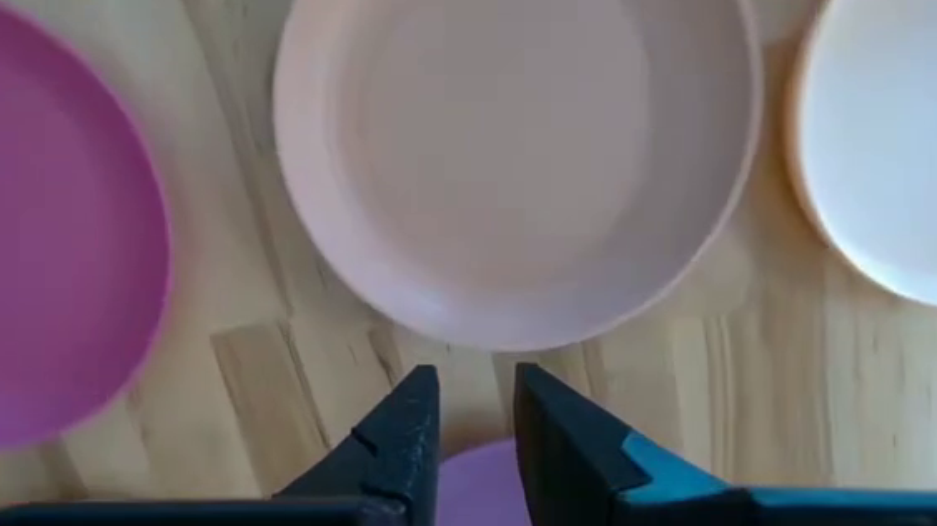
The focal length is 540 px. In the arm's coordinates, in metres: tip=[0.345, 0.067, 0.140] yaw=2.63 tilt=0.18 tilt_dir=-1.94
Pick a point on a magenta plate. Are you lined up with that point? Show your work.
Magenta plate: at (27, 235)
Going straight down, the gripper lands at: (458, 277)
Offset right in the picture ≈ -0.201 m
Offset up in the picture ≈ 0.019 m
Picture right, in the arm's axes = (cos(yaw), sin(yaw)) = (cos(2.63), sin(2.63)) = (-0.872, 0.490)
Picture up, in the arm's axes = (-sin(yaw), cos(yaw)) = (-0.490, -0.872)
Move = offset right × picture right + offset up × picture up = -0.201 × (-0.872, 0.490) + 0.019 × (-0.490, -0.872) = (0.166, -0.115) m
New position = tip + move = (0.345, 0.067) + (0.166, -0.115) = (0.511, -0.048) m
Distance to move = √(0.166² + (-0.115)²) = 0.202 m
Lined up (within 0.02 m)? 0.202 ≥ 0.02, so no
